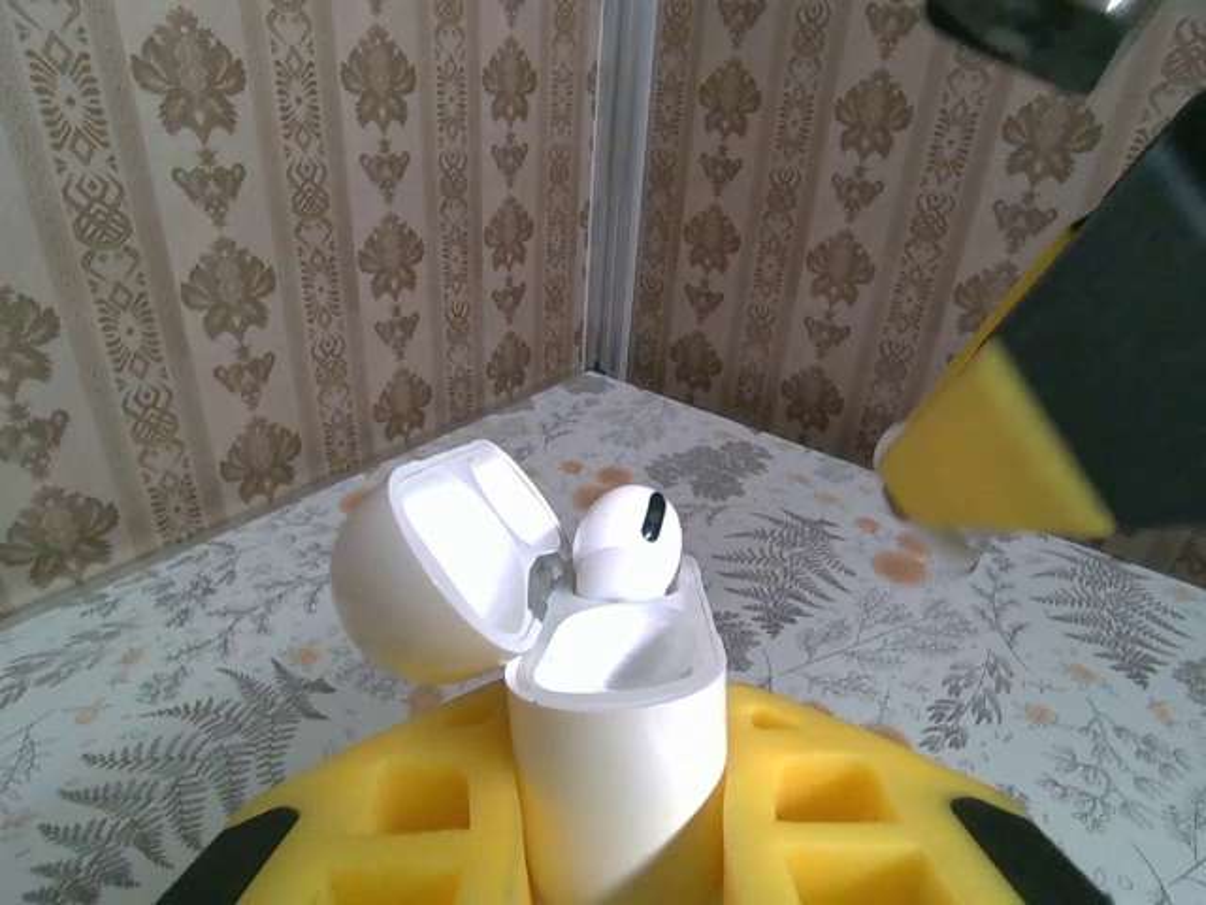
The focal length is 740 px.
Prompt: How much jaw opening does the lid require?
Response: 0.8 in

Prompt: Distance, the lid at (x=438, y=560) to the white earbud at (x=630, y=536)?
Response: 1.0 in

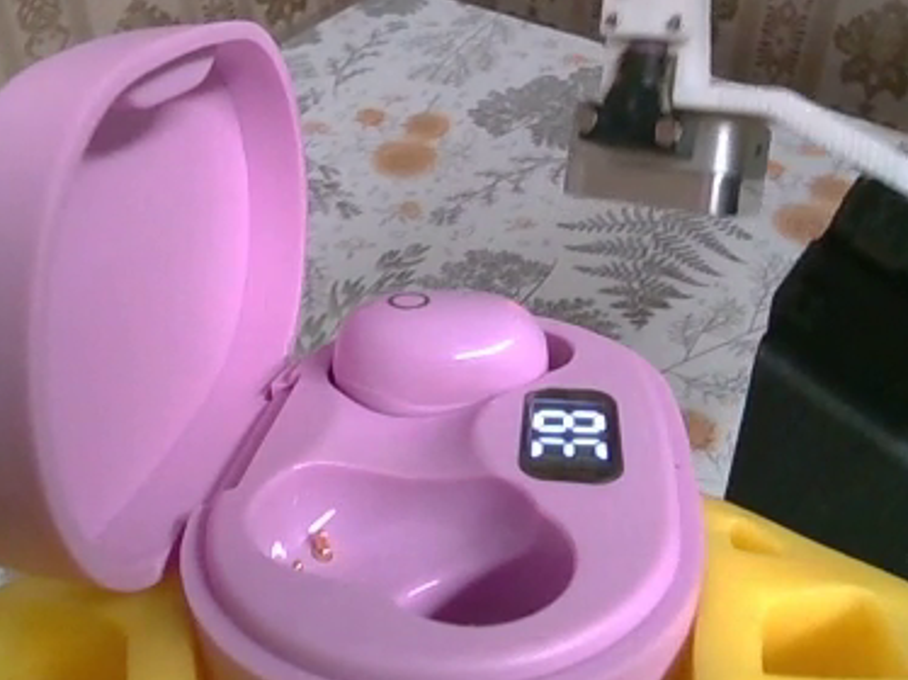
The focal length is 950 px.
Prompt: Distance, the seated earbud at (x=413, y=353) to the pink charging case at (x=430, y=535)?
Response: 0.7 in

